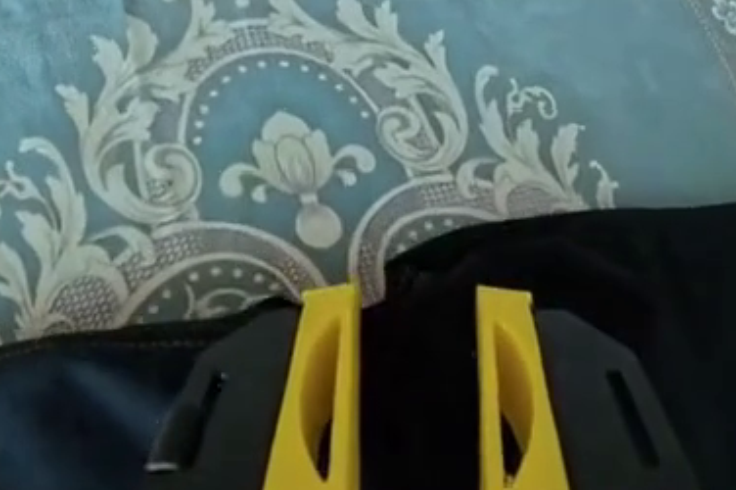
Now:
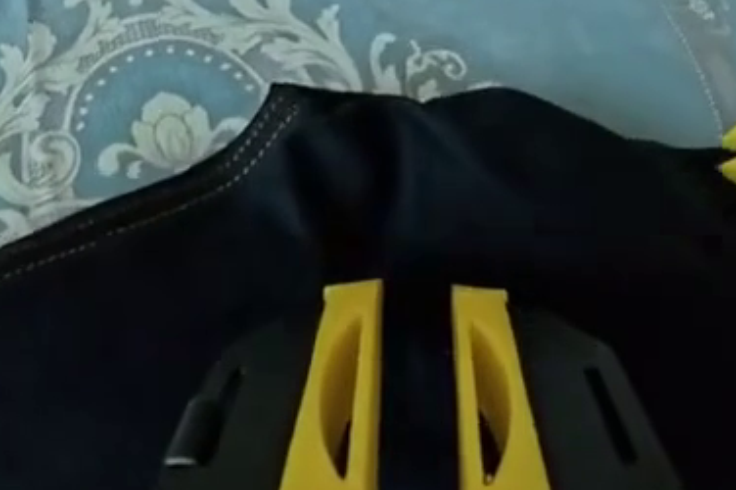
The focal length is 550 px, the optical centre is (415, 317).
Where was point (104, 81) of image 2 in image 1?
[217, 92]
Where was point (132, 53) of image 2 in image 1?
[243, 63]
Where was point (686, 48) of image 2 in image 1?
[735, 92]
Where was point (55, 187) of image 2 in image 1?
[178, 206]
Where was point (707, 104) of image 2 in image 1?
out of view
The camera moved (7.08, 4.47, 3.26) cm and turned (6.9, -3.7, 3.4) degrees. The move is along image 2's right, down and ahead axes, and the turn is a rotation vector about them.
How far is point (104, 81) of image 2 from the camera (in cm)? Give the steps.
Same point in image 1: (217, 92)
Lens distortion: too large to triangulate
Estimated depth: about 24.2 cm
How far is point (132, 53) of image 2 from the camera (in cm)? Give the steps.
Same point in image 1: (243, 63)
Lens distortion: too large to triangulate
Estimated depth: about 24.9 cm
